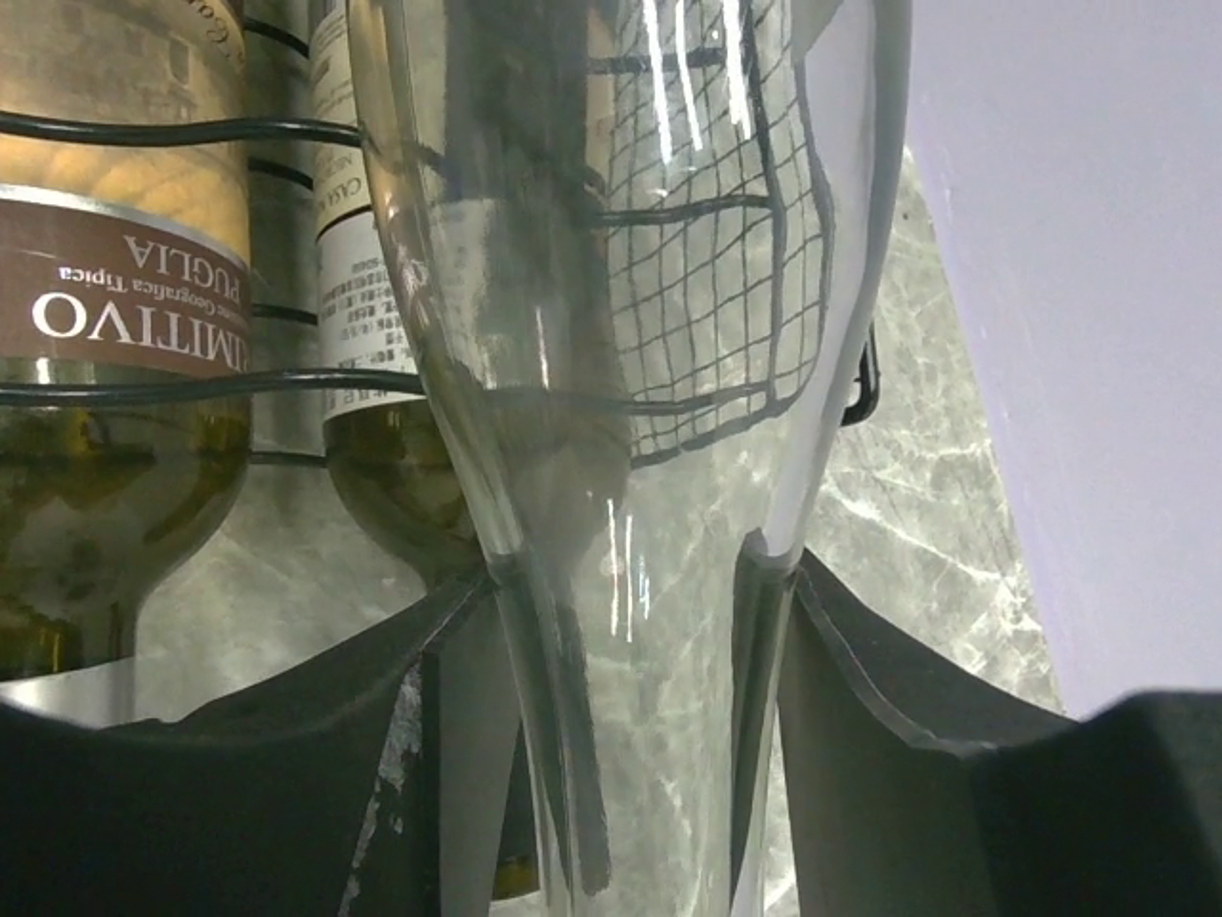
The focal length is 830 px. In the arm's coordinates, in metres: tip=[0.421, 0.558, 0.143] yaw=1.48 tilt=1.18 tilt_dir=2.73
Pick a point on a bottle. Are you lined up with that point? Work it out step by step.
Bottle: pixel (56, 253)
Where the gripper would land, going straight down: (409, 586)
Gap right in the picture ≈ -0.093 m
Gap up in the picture ≈ 0.052 m
Picture right, in the arm's axes = (cos(yaw), sin(yaw)) = (cos(1.48), sin(1.48)) = (0.091, 0.996)
Picture up, in the arm's axes = (-sin(yaw), cos(yaw)) = (-0.996, 0.091)
Move = gap right * picture right + gap up * picture up = -0.093 * (0.091, 0.996) + 0.052 * (-0.996, 0.091) = (-0.060, -0.088) m
Target = tip + move = (0.421, 0.558) + (-0.060, -0.088) = (0.361, 0.470) m
Distance to move = sqrt((-0.060)^2 + (-0.088)^2) = 0.107 m
Lined up (within 0.02 m)? 0.107 >= 0.02, so no
